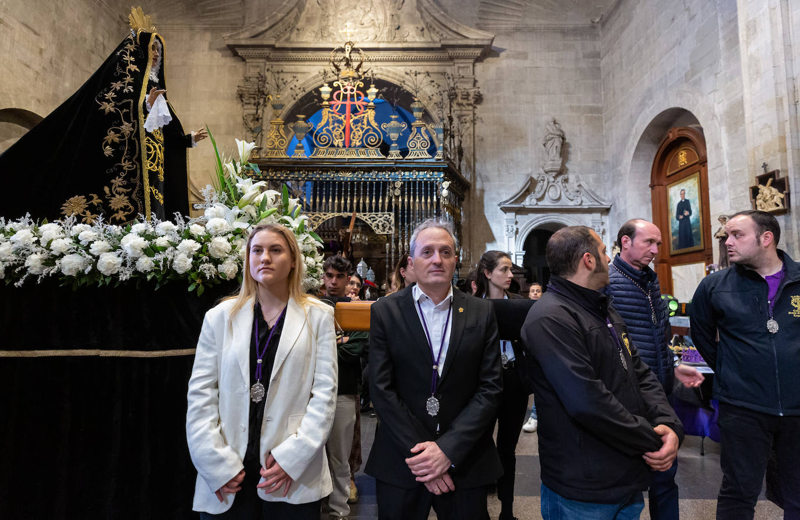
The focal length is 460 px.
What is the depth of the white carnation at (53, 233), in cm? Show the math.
Opposite edges: (39, 240), (62, 228)
Actual size ≈ 12.2 cm
Apparent size = √((62 - 39)² + (240 - 228)²) = 26 px
Depth = focal length × actual size / apparent size = 460 × 12.2 / 26 = 215.8 cm
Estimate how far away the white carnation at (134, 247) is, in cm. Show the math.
Opposite edges: (121, 239), (143, 253)
Actual size ≈ 11.7 cm
Apparent size = √((143 - 121)² + (253 - 239)²) = 26 px
Depth = focal length × actual size / apparent size = 460 × 11.7 / 26 = 207.0 cm
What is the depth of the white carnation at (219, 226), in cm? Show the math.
Opposite edges: (205, 226), (230, 226)
Actual size ≈ 12.0 cm
Apparent size = 230 - 205 = 25 px
Depth = focal length × actual size / apparent size = 460 × 12.0 / 25 = 220.8 cm
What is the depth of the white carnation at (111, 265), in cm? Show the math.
Opposite edges: (97, 263), (121, 263)
Actual size ≈ 11.3 cm
Apparent size = 121 - 97 = 24 px
Depth = focal length × actual size / apparent size = 460 × 11.3 / 24 = 216.6 cm
